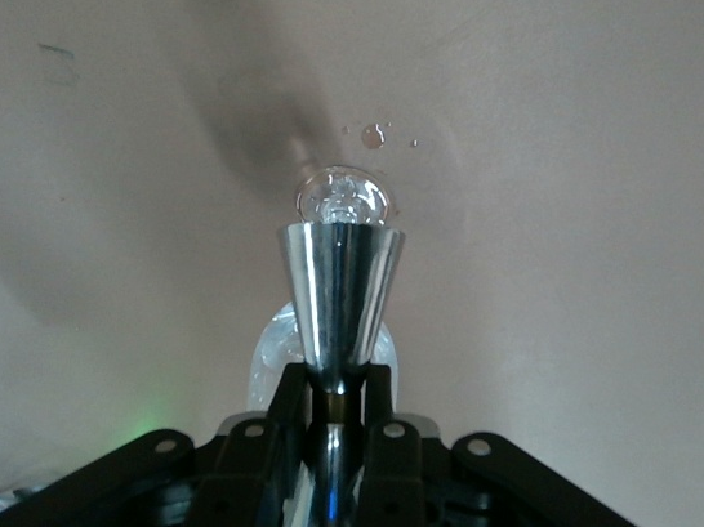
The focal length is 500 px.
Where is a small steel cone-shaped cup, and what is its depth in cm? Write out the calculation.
Pixel: (339, 263)
Edge pixels: (341, 223), (341, 393)
Apparent size = 393 - 223 = 170 px
Actual size ~ 4.9 cm
Distance from the camera = focal length * actual size / apparent size = 500 * 4.9 / 170 = 14.4 cm
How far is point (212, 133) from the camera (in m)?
0.334
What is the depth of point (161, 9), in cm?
28.3
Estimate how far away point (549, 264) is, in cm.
40.6
